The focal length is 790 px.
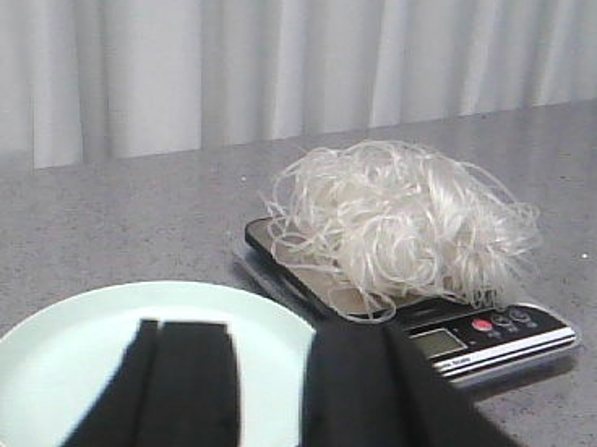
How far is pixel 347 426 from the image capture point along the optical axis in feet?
0.298

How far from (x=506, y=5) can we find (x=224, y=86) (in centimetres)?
38.0

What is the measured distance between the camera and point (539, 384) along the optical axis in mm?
466

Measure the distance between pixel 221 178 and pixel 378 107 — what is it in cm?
26.7

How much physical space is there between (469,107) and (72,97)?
0.502 metres

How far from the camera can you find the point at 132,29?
2.495ft

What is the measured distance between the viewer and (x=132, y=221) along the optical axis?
2.115 feet

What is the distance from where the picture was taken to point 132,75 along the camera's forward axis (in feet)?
2.558

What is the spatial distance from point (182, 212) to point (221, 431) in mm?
584

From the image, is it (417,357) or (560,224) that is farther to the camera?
(560,224)

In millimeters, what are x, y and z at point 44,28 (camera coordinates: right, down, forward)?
(-225, -174, 696)

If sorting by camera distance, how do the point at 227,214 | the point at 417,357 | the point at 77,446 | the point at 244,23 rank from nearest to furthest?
the point at 77,446 < the point at 417,357 < the point at 227,214 < the point at 244,23

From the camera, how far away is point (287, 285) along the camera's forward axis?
500 mm

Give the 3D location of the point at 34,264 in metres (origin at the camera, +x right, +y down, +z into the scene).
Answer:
(-0.188, 0.029, 0.565)

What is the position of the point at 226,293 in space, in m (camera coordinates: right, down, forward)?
(-0.045, 0.044, 0.496)

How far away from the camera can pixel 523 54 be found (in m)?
1.031

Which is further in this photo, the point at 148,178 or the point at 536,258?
the point at 148,178

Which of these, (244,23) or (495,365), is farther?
(244,23)

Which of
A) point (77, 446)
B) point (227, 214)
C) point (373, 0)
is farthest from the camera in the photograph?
point (373, 0)

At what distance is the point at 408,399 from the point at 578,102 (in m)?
1.057

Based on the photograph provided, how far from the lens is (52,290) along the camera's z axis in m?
0.532

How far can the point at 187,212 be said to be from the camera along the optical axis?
0.664 meters

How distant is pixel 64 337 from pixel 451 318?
22.9 centimetres
